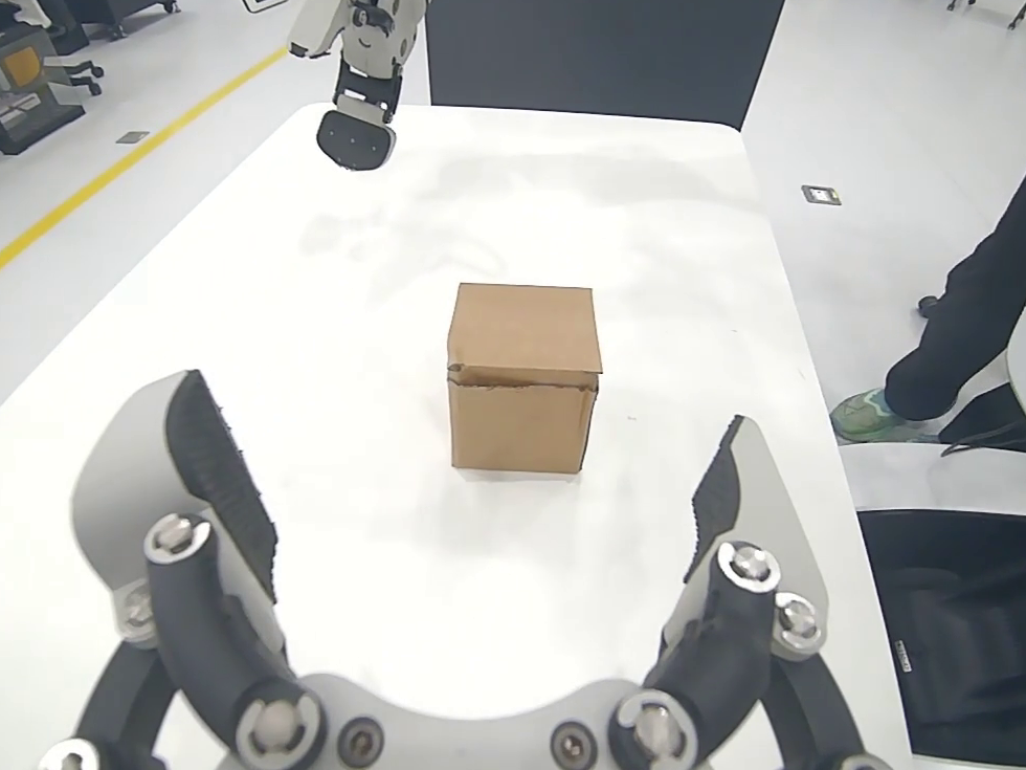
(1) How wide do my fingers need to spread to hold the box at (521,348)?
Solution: The width across the box at (521,348) works out to 3.0 in.
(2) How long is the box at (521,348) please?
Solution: The span of the box at (521,348) along its longest direction is 4.3 in.
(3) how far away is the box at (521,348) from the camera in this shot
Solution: From the look of it, the box at (521,348) is 10.2 in from the camera.
